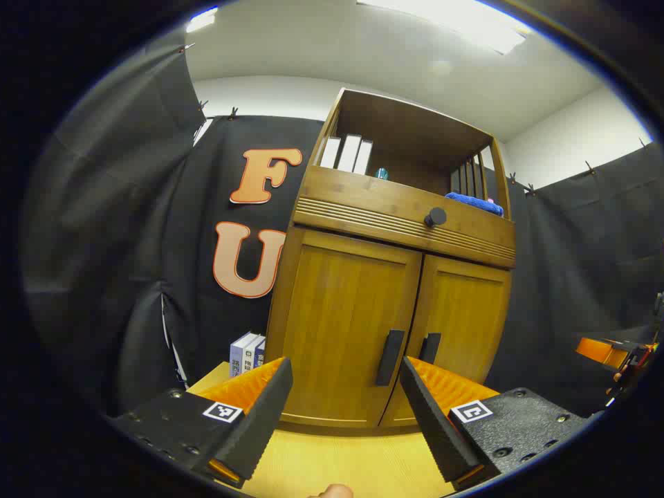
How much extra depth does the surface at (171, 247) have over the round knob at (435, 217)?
Roughly 34.3 cm.
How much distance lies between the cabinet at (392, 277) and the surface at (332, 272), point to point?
I'd say 12.0 cm.
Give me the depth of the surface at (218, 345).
The depth is 82.0 cm.
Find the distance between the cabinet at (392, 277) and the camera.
About 42.2 cm.
